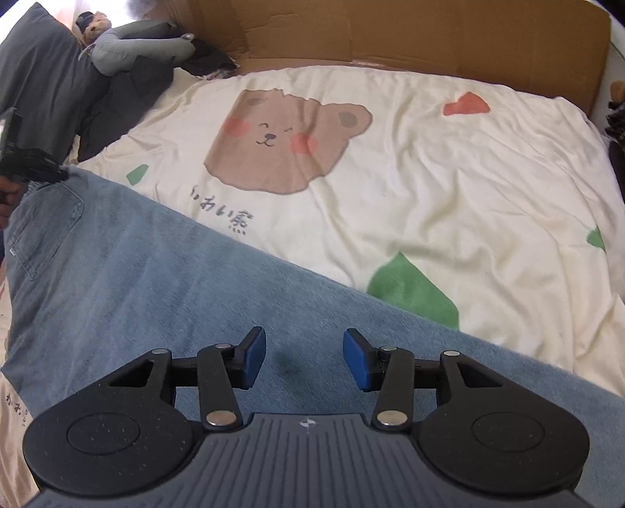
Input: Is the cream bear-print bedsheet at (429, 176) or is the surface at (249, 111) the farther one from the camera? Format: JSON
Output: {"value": "surface at (249, 111)"}
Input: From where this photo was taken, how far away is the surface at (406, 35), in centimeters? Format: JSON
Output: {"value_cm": 35.2}
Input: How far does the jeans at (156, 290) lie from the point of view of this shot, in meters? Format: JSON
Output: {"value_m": 0.231}
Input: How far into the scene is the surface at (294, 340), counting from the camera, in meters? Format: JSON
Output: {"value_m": 0.184}
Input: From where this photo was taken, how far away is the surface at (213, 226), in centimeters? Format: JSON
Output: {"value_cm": 25.8}
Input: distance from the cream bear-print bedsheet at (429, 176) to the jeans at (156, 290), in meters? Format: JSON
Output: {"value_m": 0.267}
